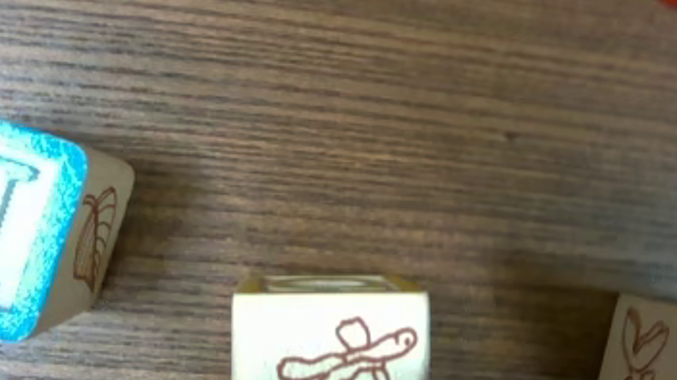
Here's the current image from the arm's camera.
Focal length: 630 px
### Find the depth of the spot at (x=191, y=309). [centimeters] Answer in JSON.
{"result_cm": 11.6}

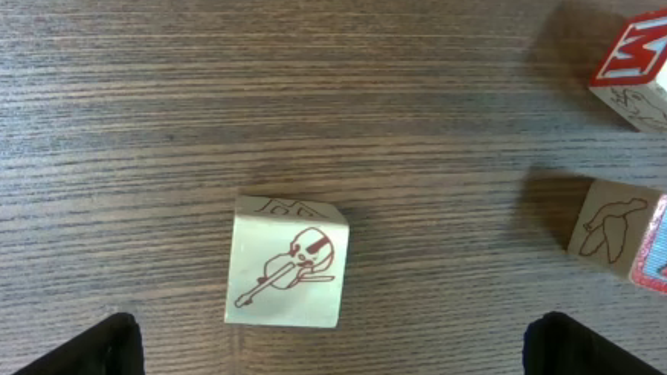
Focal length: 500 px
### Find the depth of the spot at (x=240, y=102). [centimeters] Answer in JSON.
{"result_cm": 15.0}

